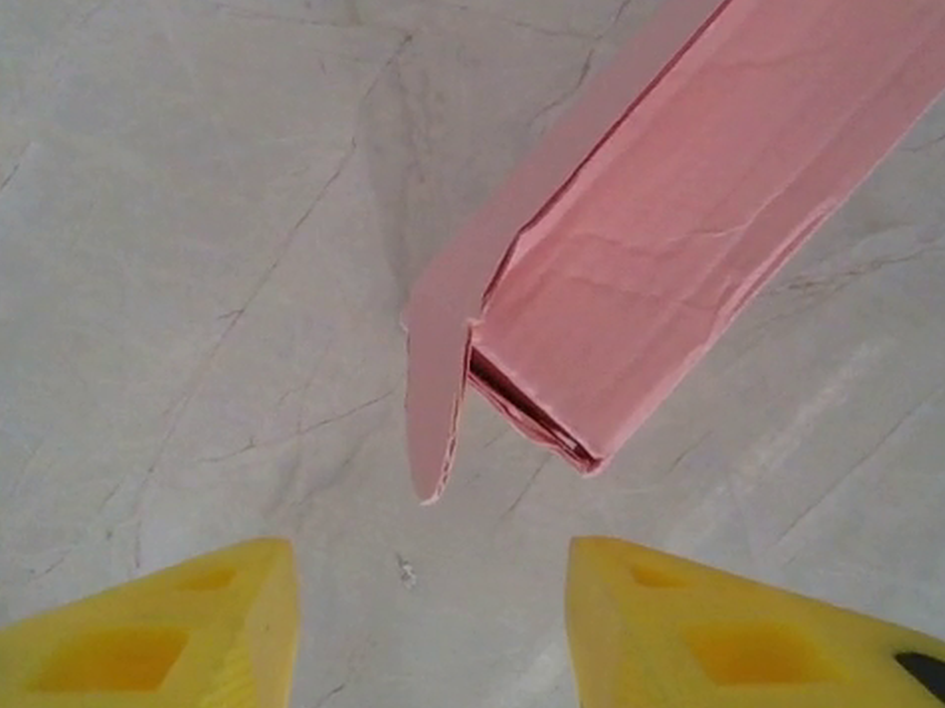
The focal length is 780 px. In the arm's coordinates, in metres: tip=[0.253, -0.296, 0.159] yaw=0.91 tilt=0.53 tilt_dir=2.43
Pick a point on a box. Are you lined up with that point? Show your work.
Box: at (737, 142)
Where the gripper would land: (415, 441)
Gap right in the picture: about 0.053 m
Gap up in the picture: about 0.062 m
Picture right, in the arm's axes = (cos(yaw), sin(yaw)) = (cos(0.91), sin(0.91)) = (0.614, 0.790)
Picture up, in the arm's axes = (-sin(yaw), cos(yaw)) = (-0.790, 0.614)
Move = gap right * picture right + gap up * picture up = 0.053 * (0.614, 0.790) + 0.062 * (-0.790, 0.614) = (-0.016, 0.080) m
Target = tip + move = (0.253, -0.296) + (-0.016, 0.080) = (0.237, -0.216) m
Length of the move = sqrt((-0.016)^2 + 0.080^2) = 0.082 m
Lined up (within 0.02 m)? 0.082 >= 0.02, so no
